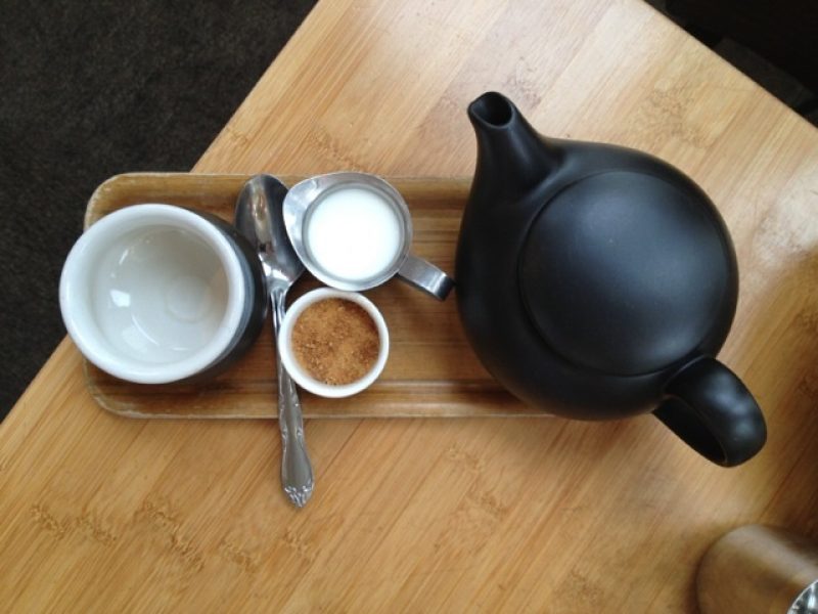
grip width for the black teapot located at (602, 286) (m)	0.112
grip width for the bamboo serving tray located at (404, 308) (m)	0.118
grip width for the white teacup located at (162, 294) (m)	0.080
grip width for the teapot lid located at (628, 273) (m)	0.086
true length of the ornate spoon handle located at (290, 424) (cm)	10.3
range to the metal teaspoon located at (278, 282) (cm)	53.0
